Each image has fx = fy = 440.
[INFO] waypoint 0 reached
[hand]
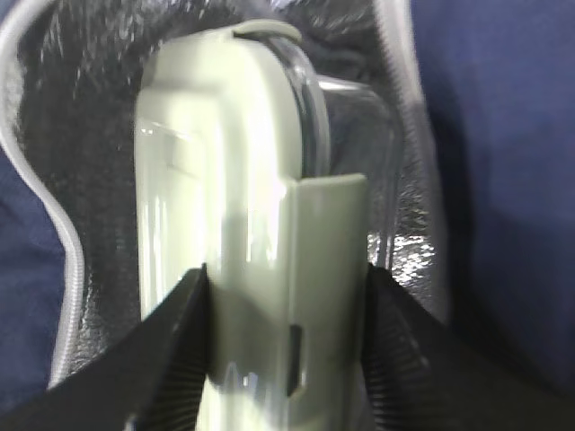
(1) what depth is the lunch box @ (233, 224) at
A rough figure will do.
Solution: 10 centimeters
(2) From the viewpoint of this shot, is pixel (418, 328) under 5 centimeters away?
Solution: no
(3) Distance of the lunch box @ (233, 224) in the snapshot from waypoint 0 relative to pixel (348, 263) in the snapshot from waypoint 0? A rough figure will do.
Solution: 3 centimeters
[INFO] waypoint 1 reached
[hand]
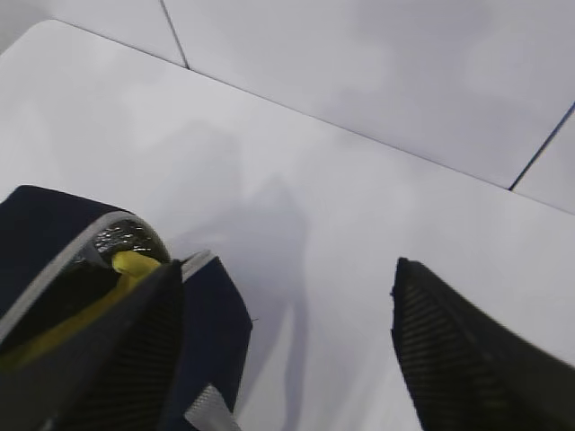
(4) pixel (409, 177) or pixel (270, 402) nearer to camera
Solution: pixel (270, 402)
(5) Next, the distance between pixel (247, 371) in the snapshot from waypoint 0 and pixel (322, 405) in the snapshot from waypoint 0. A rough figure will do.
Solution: 2 centimeters
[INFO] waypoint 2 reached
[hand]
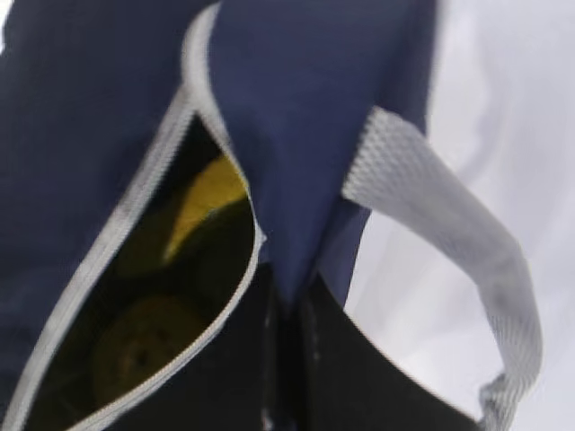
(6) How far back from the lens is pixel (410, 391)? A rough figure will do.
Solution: 6 centimeters
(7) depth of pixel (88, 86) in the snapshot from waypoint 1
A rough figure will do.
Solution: 57 centimeters
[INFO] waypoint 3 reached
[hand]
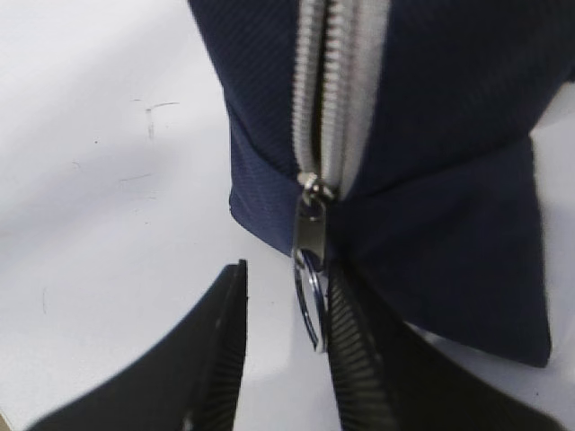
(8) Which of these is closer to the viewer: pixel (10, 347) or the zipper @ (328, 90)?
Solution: the zipper @ (328, 90)
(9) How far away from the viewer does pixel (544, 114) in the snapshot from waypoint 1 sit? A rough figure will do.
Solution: 35 centimeters
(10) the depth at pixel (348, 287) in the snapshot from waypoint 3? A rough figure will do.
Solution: 10 centimeters
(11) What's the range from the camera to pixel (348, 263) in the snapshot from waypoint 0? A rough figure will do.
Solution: 10 centimeters
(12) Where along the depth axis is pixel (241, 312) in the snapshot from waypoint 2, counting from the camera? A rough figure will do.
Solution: 9 centimeters
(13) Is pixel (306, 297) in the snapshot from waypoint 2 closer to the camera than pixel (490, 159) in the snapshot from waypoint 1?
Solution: yes
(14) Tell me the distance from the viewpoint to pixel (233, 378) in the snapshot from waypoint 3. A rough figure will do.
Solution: 10 centimeters
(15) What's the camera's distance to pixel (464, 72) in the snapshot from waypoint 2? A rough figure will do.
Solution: 33 centimeters
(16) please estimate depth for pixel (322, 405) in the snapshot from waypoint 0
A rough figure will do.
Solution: 10 centimeters
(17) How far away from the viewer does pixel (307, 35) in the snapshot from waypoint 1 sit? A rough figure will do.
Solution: 42 centimeters
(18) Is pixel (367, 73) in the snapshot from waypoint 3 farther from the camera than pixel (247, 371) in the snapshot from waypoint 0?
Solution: no
